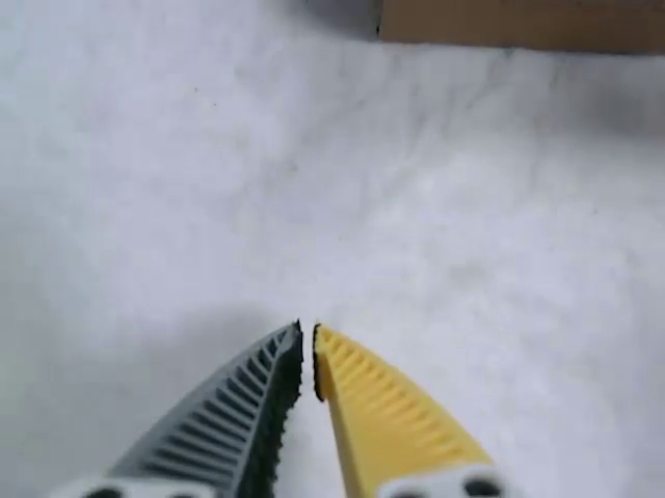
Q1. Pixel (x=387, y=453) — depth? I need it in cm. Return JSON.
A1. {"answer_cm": 8.5}

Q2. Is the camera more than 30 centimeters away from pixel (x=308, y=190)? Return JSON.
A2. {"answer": false}

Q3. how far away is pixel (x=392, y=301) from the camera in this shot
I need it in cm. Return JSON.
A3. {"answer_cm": 14.6}

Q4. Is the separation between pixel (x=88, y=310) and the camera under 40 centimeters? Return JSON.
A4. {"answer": true}

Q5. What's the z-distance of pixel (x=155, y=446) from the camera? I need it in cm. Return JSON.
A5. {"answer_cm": 8.4}

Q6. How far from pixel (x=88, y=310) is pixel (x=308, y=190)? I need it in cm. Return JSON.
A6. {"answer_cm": 7.8}

